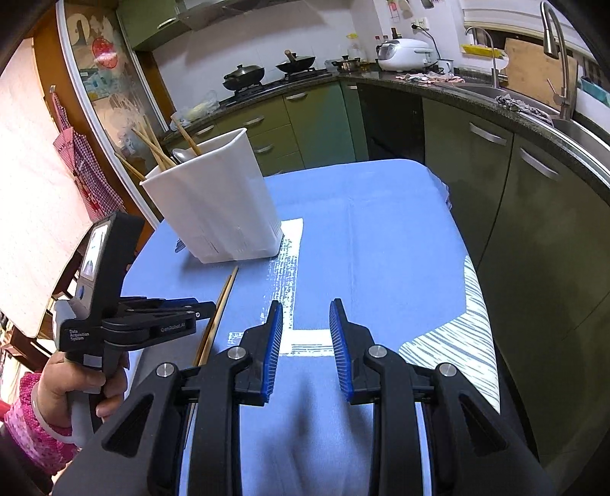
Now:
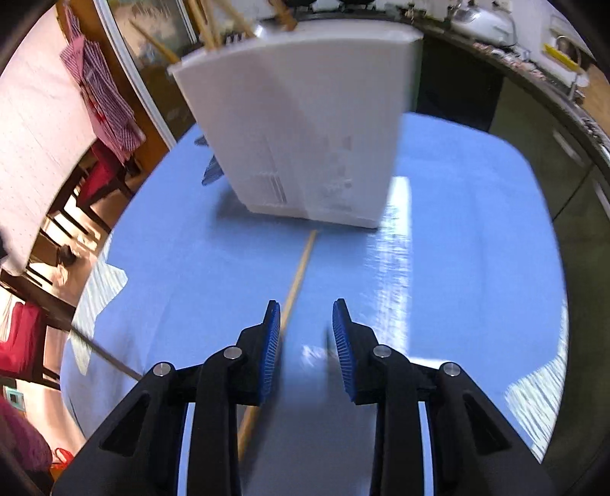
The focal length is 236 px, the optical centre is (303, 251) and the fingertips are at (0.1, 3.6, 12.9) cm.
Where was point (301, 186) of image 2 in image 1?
[220, 239]
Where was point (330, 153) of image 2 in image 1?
[227, 218]
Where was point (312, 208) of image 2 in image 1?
[233, 252]
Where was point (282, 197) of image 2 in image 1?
[214, 248]
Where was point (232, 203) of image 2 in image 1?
[193, 260]
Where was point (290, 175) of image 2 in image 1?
[212, 234]
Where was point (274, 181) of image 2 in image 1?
[206, 239]
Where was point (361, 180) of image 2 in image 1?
[245, 227]
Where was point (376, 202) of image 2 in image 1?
[263, 239]
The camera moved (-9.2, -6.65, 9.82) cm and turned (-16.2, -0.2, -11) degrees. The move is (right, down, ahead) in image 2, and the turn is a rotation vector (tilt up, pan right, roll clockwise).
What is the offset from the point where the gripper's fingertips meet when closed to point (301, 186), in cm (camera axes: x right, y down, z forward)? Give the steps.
Same point in image 1: (220, 239)
Lens distortion: too large to triangulate
Estimated depth: about 17.3 cm
Right of the camera: about -0.1 cm
Down from the camera: about -5.0 cm
From the fingertips = (right, down, depth) - fingertips = (-0.1, -5.0, 17.3) - (0.1, 3.6, 12.9) = (-0.2, -8.6, 4.4) cm
Between the fingers? no
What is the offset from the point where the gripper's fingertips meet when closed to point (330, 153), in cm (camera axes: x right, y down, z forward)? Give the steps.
Same point in image 1: (227, 218)
Lens distortion: too large to triangulate
Estimated depth: about 13.7 cm
Right of the camera: about 1.7 cm
Down from the camera: about -6.1 cm
From the fingertips = (right, down, depth) - fingertips = (1.7, -6.1, 13.7) - (0.1, 3.6, 12.9) = (1.6, -9.7, 0.8) cm
Between the fingers? no
